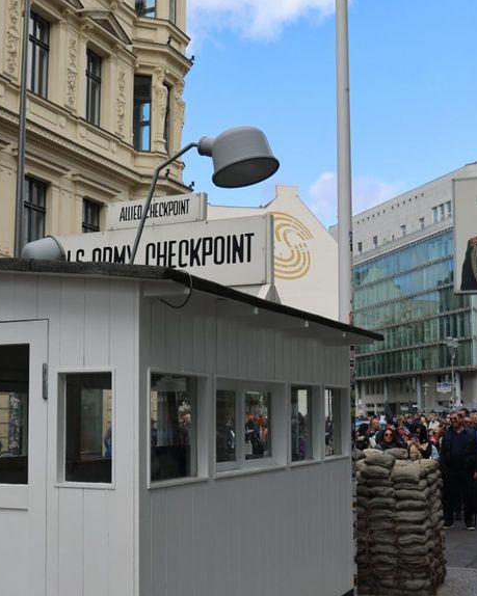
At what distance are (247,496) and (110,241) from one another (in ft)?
7.74

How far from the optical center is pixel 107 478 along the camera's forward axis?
4.67 meters

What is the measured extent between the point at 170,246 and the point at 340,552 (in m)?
2.85

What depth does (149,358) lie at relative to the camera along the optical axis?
15.6 feet

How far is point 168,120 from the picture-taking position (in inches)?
1310

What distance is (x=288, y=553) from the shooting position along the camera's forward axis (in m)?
6.35

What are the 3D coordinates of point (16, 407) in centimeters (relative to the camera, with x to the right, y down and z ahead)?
(-119, 59, 500)

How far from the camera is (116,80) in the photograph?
3066cm

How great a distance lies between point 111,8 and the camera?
30815mm

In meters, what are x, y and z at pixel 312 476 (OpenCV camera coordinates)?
(0.55, 1.33, 6.90)

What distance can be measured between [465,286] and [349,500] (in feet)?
74.9

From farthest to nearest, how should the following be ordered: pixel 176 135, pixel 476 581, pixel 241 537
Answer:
pixel 176 135
pixel 476 581
pixel 241 537

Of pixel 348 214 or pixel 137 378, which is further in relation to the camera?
pixel 348 214

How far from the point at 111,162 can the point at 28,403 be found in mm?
25282

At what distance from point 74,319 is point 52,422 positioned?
540 mm

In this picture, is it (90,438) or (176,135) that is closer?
(90,438)

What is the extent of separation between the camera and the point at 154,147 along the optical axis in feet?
105

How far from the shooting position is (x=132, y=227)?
23.5 ft

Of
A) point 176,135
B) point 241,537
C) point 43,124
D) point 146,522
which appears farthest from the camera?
point 176,135

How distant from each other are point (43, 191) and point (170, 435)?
2314cm

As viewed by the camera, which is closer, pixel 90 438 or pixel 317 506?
pixel 90 438

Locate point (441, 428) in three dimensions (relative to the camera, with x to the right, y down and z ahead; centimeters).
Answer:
(569, 367, 2587)

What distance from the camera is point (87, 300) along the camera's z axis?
15.8 ft
